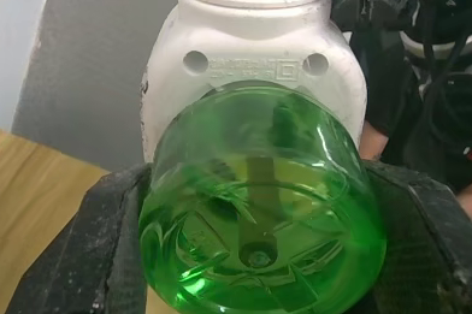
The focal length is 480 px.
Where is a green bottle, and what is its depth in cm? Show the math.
Location: (261, 233)
Edges: (142, 208), (376, 208)
Span in the image = 376 - 142 = 234 px
Real span ≈ 3.9 cm
Distance = focal length · real span / span in the image = 480 · 3.9 / 234 = 8.0 cm
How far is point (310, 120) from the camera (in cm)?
8.8
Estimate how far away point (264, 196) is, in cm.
7.6
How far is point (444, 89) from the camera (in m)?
0.29
